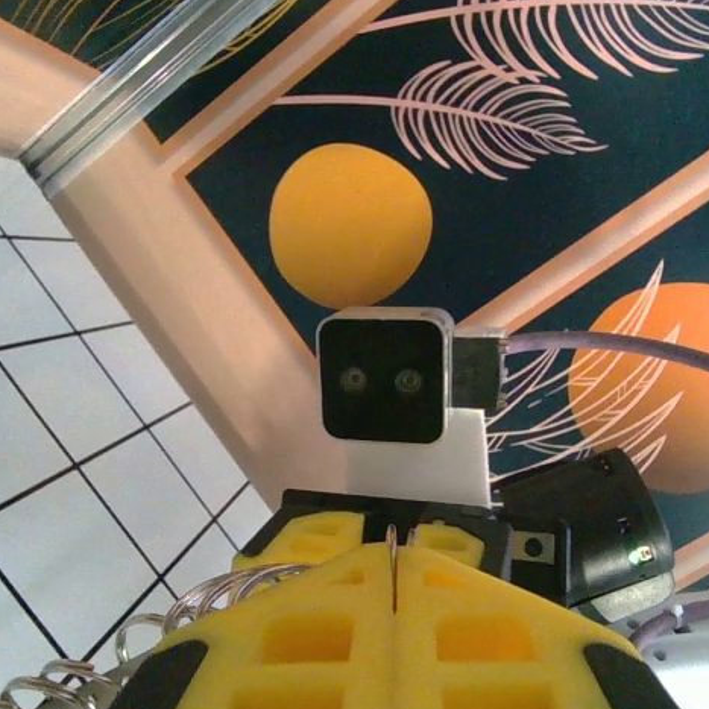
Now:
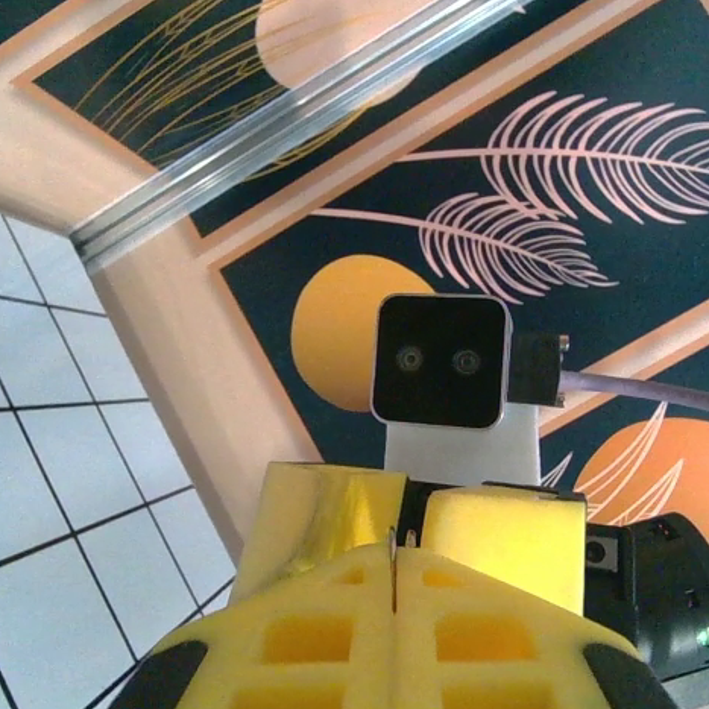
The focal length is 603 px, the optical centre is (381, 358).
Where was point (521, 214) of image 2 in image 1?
[499, 80]
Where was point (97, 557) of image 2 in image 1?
[104, 485]
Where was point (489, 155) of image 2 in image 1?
[460, 14]
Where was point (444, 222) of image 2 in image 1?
[417, 97]
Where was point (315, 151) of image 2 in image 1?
[268, 29]
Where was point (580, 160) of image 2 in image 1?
[560, 9]
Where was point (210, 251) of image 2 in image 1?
[172, 157]
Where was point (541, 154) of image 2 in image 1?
[516, 6]
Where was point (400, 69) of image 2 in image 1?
out of view
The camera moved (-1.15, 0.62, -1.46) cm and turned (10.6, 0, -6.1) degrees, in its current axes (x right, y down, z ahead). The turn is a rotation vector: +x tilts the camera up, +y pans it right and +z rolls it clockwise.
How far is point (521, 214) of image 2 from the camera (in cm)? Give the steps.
Match in image 1: (499, 80)
Lens distortion: small
Without the rotation = (499, 80) rotated by (-10.6, 0, 6.1) degrees = (513, 219)
Shift in x = 513 − 521 = -8 px, too small to triangulate
Estimated depth ≈ 66.6 cm
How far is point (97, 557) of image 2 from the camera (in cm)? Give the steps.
Match in image 1: (104, 485)
Lens distortion: small
Without the rotation = (104, 485) rotated by (-10.6, 0, 6.1) degrees = (70, 575)
Shift in x = 70 − 97 = -27 px
Pixels from centre = 70 − 381 = -311 px
Depth = (focal length × move right − pixels from centre × move ahead) / shift = (603 × (-1.15) − (-311) × (-1.46)) / (-27) = (-693.45 − 454.06) / (-27) = -1147.51 / (-27) = 42.5 cm
